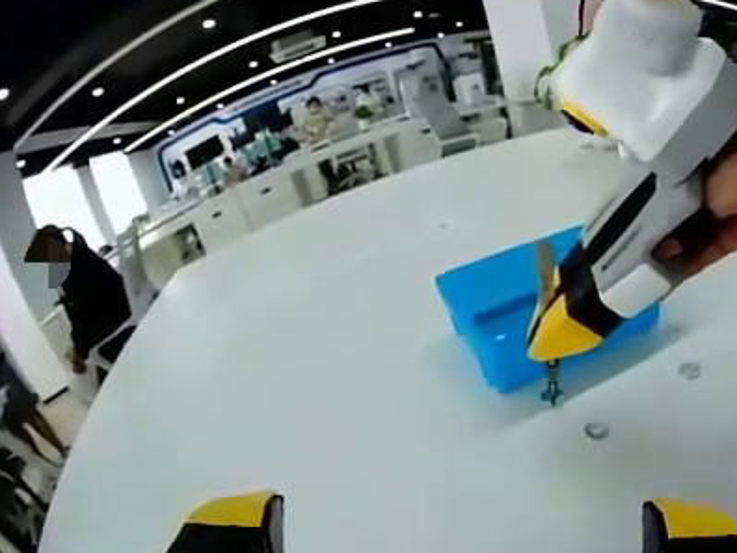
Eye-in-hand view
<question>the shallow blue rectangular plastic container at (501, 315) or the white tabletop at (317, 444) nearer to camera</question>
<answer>white tabletop</answer>
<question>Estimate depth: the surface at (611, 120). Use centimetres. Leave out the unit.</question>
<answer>12.3</answer>
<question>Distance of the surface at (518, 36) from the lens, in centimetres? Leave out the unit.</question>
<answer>265.7</answer>
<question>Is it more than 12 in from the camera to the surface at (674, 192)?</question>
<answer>No</answer>
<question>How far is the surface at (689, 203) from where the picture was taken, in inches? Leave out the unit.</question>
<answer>4.6</answer>
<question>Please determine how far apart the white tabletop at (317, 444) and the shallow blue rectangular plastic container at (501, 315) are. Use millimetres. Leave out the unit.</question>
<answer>200</answer>
